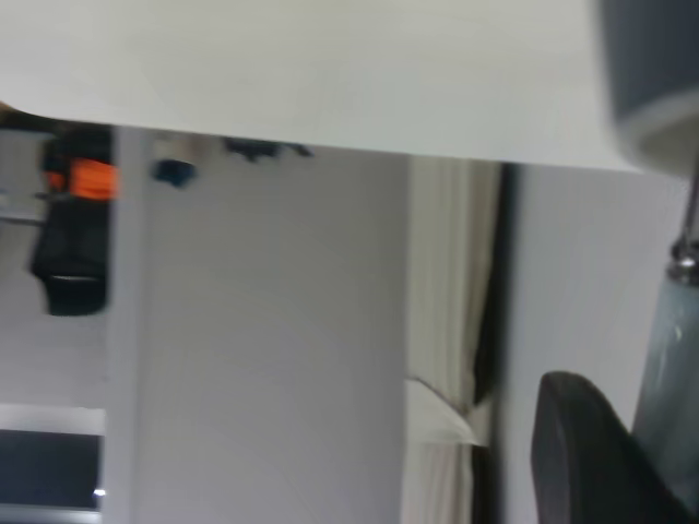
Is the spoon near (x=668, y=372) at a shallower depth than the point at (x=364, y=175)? yes
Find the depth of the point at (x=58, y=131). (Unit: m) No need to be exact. It's 3.17 m away.
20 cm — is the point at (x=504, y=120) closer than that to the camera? no
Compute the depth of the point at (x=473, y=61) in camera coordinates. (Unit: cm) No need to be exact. Its depth is about 34 cm.
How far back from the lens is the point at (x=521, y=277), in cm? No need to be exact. Looks like 103 cm.
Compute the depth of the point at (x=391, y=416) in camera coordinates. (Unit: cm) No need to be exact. 140 cm.
